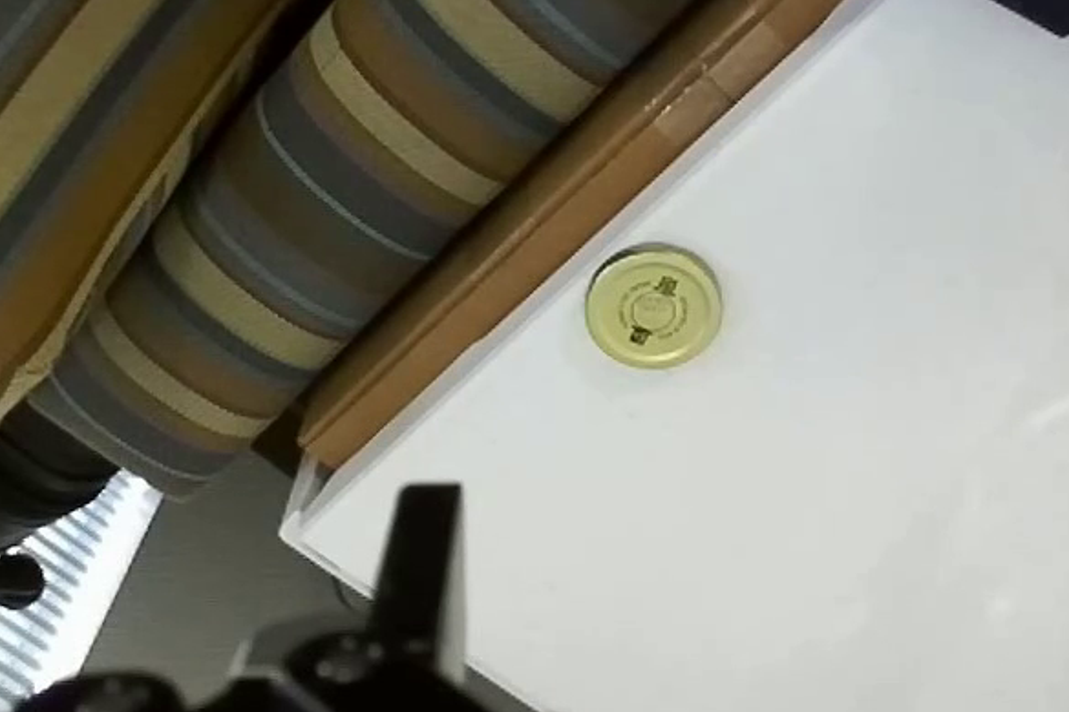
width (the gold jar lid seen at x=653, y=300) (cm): 6.5
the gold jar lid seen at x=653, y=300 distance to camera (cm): 65.3
